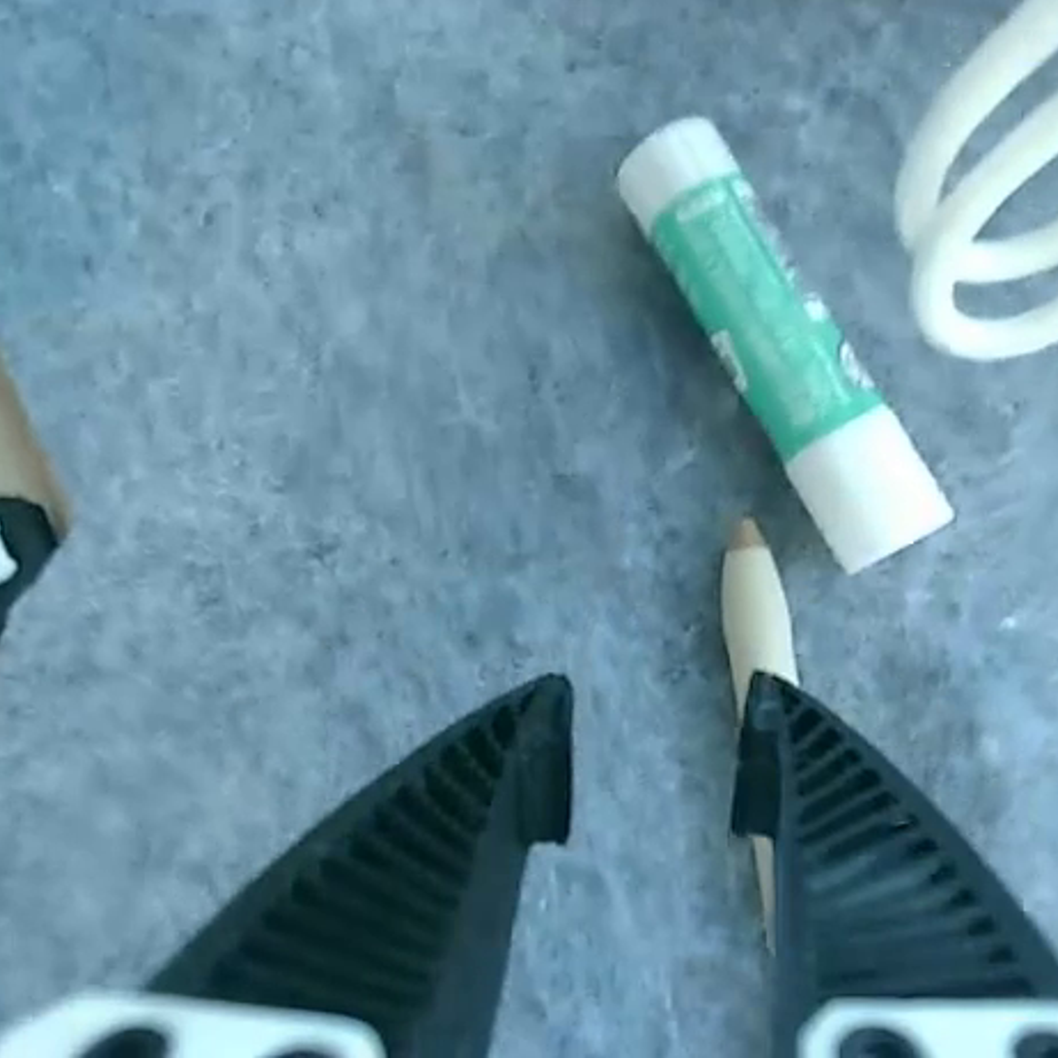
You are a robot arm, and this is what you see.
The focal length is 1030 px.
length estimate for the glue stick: 80 mm.
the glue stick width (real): 19 mm.
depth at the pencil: 167 mm.
